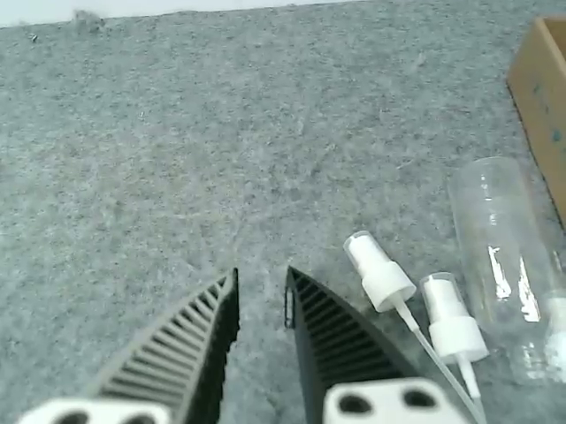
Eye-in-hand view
Pixel (x=248, y=20) — depth?
Answer: 0.32 m
What's the distance to the uncapped bottle at (x=508, y=256) from the camera position?
Answer: 0.19 m
How far away does pixel (x=156, y=301) sit from the point where this was shot?
Answer: 0.20 m
Compute the depth of pixel (x=89, y=157) in camera coordinates.
Answer: 0.26 m
